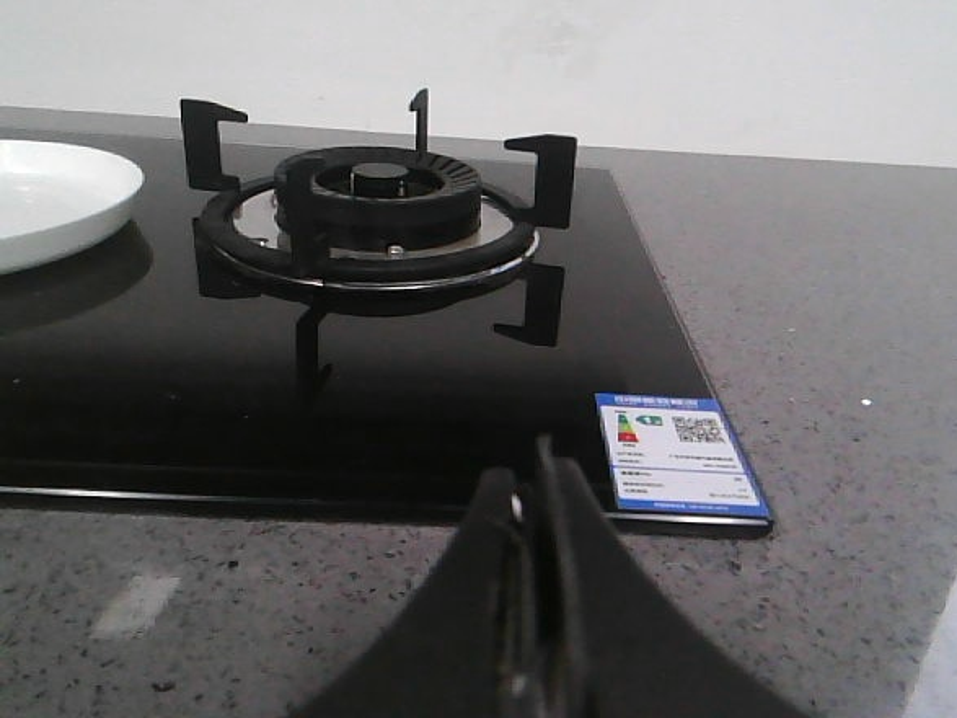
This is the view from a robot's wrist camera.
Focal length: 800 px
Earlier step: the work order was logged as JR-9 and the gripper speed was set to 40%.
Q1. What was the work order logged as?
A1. The work order was logged as JR-9.

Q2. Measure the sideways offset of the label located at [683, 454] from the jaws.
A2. 51 mm to the right.

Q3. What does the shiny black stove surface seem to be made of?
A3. Glass

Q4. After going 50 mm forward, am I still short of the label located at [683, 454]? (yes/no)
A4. Yes.

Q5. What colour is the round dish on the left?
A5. The round dish is white.

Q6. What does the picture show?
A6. A robot's gripper points towards a black gas stove set in a speckled countertop, with a white dish on the left and a sticker on the stove's corner.

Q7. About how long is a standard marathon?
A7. A standard marathon is about 42.2 kilometres long.

